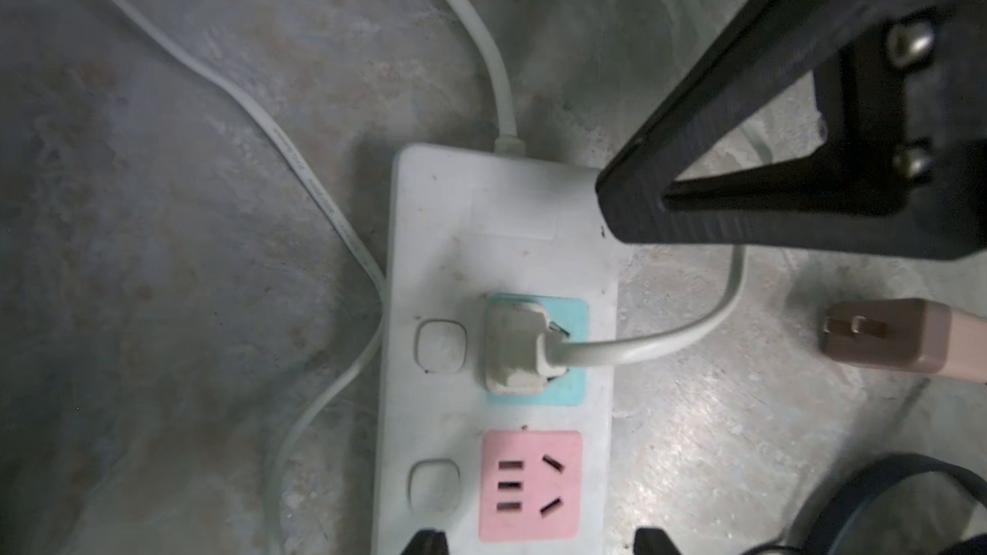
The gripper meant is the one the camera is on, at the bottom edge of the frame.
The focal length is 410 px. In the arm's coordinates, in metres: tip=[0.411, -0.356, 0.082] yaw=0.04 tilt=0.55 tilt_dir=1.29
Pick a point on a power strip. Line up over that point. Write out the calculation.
Power strip: pixel (492, 469)
Spot straight below the gripper: (518, 485)
Offset right in the image ≈ -0.008 m
Offset up in the image ≈ 0.005 m
Image right, in the arm's axes = (cos(yaw), sin(yaw)) = (cos(0.04), sin(0.04)) = (0.999, 0.040)
Image up, in the arm's axes = (-sin(yaw), cos(yaw)) = (-0.040, 0.999)
Move = offset right × image right + offset up × image up = -0.008 × (0.999, 0.040) + 0.005 × (-0.040, 0.999) = (-0.008, 0.005) m
Target = tip + move = (0.411, -0.356) + (-0.008, 0.005) = (0.403, -0.351) m
Length of the move = √((-0.008)² + 0.005²) = 0.009 m
Already lined up (within 0.02 m)? 0.009 < 0.02, so yes
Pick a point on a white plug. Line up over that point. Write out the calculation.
White plug: pixel (520, 330)
Spot straight below the gripper: (518, 485)
Offset right in the image ≈ -0.001 m
Offset up in the image ≈ 0.047 m
Image right, in the arm's axes = (cos(yaw), sin(yaw)) = (cos(0.04), sin(0.04)) = (0.999, 0.040)
Image up, in the arm's axes = (-sin(yaw), cos(yaw)) = (-0.040, 0.999)
Move = offset right × image right + offset up × image up = -0.001 × (0.999, 0.040) + 0.047 × (-0.040, 0.999) = (-0.003, 0.047) m
Target = tip + move = (0.411, -0.356) + (-0.003, 0.047) = (0.408, -0.309) m
Length of the move = √((-0.003)² + 0.047²) = 0.047 m
Already lined up (within 0.02 m)? 0.047 ≥ 0.02, so no
